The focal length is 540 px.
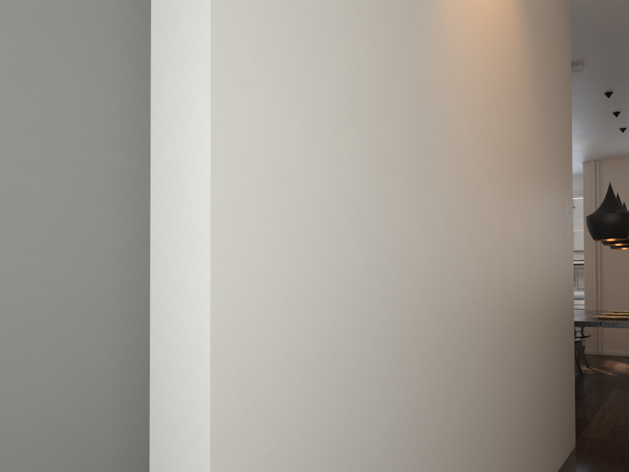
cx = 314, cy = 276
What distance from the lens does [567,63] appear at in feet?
10.7

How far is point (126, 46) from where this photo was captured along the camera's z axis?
1.87 meters

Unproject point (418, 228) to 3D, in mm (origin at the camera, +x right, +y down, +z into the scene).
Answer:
(269, -126, 1409)

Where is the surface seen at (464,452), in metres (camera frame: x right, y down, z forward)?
(0.46, 0.54, 1.68)

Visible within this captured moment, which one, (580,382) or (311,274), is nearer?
(311,274)

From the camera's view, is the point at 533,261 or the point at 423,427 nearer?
the point at 423,427

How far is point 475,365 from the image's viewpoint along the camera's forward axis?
69.9 inches

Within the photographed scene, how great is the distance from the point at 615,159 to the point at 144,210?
7.69m

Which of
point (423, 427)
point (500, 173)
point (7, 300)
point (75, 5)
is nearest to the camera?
point (423, 427)

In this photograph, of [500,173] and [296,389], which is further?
[500,173]

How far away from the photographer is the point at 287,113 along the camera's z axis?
951 mm

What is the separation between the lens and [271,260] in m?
0.91

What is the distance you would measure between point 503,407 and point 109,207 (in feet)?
5.20

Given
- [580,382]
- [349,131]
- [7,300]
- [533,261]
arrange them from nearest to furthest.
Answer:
[349,131] → [7,300] → [533,261] → [580,382]

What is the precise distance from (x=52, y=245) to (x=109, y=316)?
298mm

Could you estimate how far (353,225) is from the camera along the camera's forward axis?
1.14m

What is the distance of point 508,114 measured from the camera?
7.05ft

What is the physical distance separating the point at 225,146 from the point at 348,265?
400 mm

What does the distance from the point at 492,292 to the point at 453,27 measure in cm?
89

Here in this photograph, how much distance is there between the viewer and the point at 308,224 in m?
1.00

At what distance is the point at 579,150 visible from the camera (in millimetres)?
7252

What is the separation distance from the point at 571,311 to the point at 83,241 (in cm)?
278

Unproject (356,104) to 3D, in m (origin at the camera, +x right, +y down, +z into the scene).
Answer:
(0.09, -0.37, 1.15)
